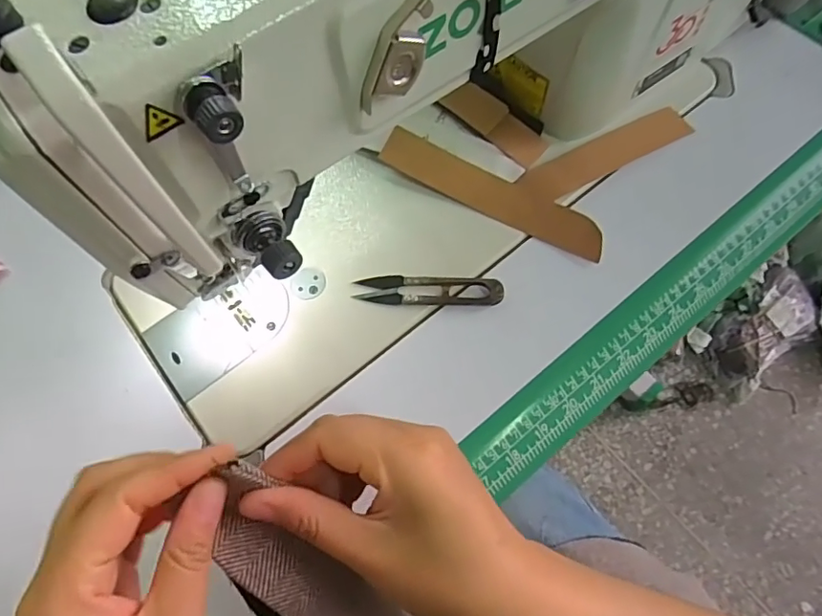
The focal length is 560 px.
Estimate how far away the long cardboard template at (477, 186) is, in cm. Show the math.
Endpoints: (386, 144), (601, 247)
Actual size ≈ 17.4 cm
Size in the image = √((601 − 386)² + (247 − 144)²) = 238 px
Distance from the camera = focal length × actual size ÷ size in the image = 560 × 17.4 ÷ 238 = 40.9 cm
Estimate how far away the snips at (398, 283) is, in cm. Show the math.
Endpoints: (354, 284), (503, 287)
Actual size ≈ 10.2 cm
Size in the image = √((503 − 354)² + (287 − 284)²) = 149 px
Distance from the camera = focal length × actual size ÷ size in the image = 560 × 10.2 ÷ 149 = 38.3 cm
